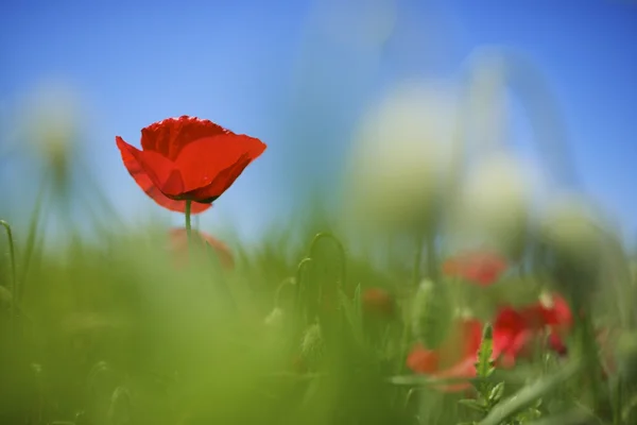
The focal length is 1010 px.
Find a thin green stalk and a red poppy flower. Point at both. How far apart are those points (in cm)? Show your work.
Thin green stalk: pixel (32, 236), depth ~ 44.7 cm
Red poppy flower: pixel (188, 162), depth ~ 45.7 cm
Gap across the image ~ 7.6 cm
Depth gap = 45.7 - 44.7 = 1.0 cm
Total distance = sqrt(gap across the image**2 + depth gap**2) = sqrt(7.6**2 + 1.0**2) = 7.7 cm
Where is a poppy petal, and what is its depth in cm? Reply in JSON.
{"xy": [150, 184], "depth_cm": 48.1}
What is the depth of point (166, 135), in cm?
45.8
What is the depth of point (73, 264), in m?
0.442
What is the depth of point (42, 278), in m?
0.458
